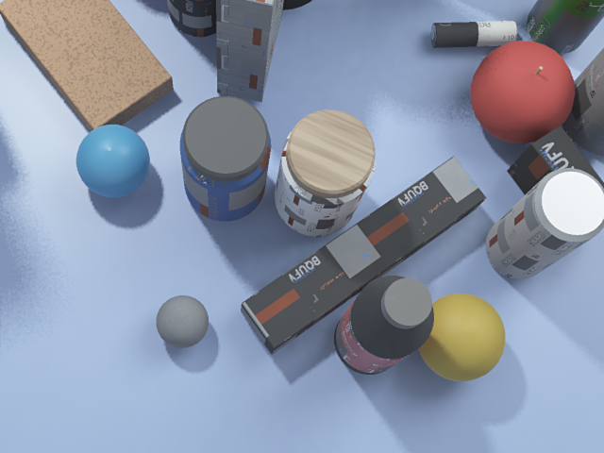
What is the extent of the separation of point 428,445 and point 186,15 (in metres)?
0.390

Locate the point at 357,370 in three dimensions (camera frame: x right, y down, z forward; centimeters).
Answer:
(4.3, 11.1, 73.9)

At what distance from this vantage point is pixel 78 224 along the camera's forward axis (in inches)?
29.95

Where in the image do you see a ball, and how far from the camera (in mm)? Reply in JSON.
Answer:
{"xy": [112, 160], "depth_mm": 719}

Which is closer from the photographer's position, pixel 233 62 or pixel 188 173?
pixel 188 173

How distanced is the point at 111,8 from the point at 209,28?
0.081 meters

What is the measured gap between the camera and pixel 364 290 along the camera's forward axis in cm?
64.4

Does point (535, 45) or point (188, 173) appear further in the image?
point (535, 45)

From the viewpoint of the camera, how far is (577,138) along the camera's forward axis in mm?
802

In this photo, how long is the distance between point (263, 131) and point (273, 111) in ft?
0.431

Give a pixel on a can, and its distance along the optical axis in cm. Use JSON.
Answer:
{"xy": [546, 224], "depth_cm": 65.3}

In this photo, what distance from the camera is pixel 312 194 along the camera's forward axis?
67.7 cm

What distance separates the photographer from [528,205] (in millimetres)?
672

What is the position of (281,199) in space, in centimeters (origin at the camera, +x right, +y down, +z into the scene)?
(-1.6, -2.1, 73.3)

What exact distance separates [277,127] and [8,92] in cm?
22.2

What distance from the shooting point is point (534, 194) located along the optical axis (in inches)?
26.02

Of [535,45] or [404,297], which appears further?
[535,45]

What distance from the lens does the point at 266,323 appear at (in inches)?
28.21

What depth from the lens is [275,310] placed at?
720 mm
